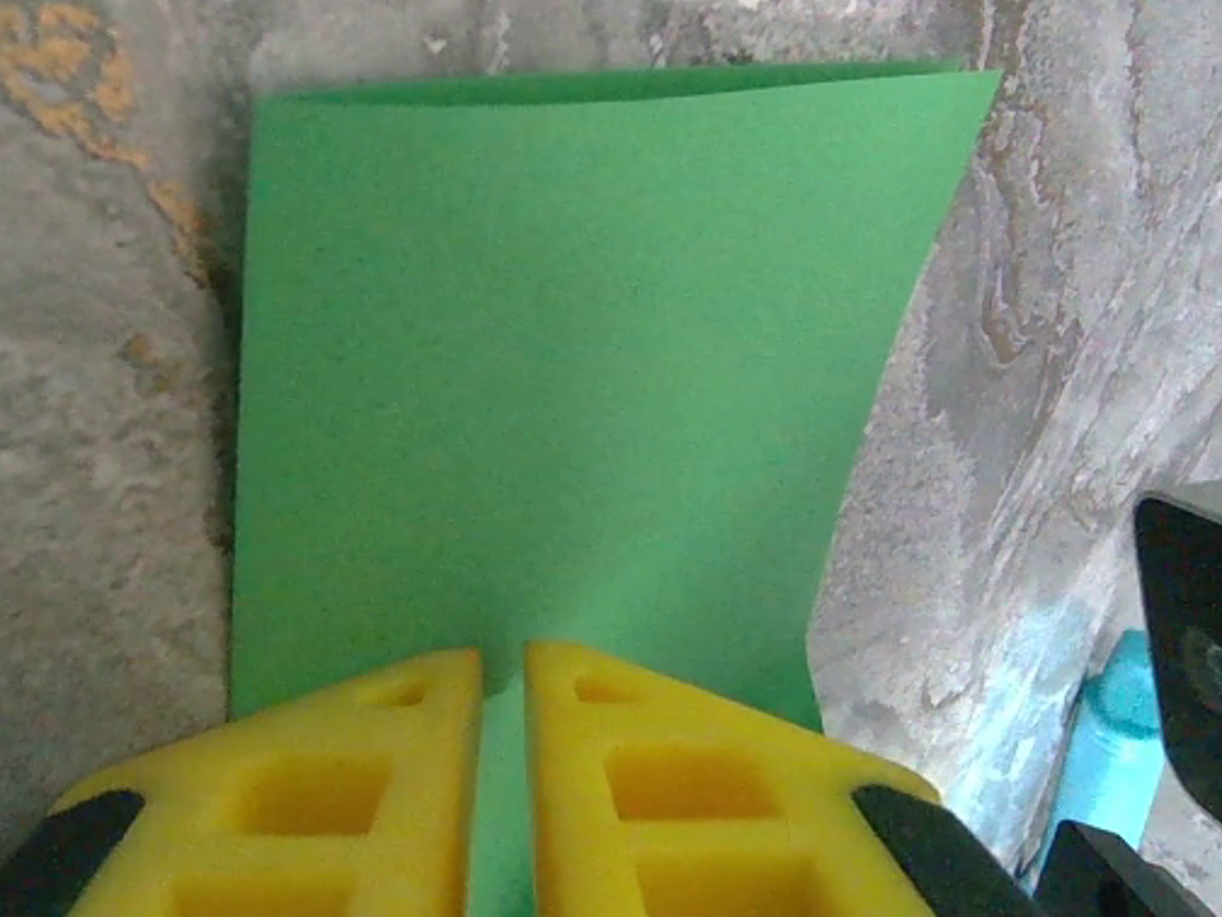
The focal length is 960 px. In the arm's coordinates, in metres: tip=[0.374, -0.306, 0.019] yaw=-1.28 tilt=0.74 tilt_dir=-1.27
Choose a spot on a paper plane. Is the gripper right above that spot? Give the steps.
Paper plane: pixel (587, 384)
Spot straight below the gripper: (479, 684)
Gap right in the picture ≈ 0.011 m
Gap up in the picture ≈ 0.030 m
Picture right, in the arm's axes = (cos(yaw), sin(yaw)) = (cos(-1.28), sin(-1.28)) = (0.287, -0.958)
Picture up, in the arm's axes = (-sin(yaw), cos(yaw)) = (0.958, 0.287)
Move = gap right × picture right + gap up × picture up = 0.011 × (0.287, -0.958) + 0.030 × (0.958, 0.287) = (0.032, -0.002) m
Goal = tip + move = (0.374, -0.306) + (0.032, -0.002) = (0.406, -0.308) m
Distance to move = √(0.032² + (-0.002)²) = 0.032 m
Lined up (within 0.02 m)? 0.032 ≥ 0.02, so no
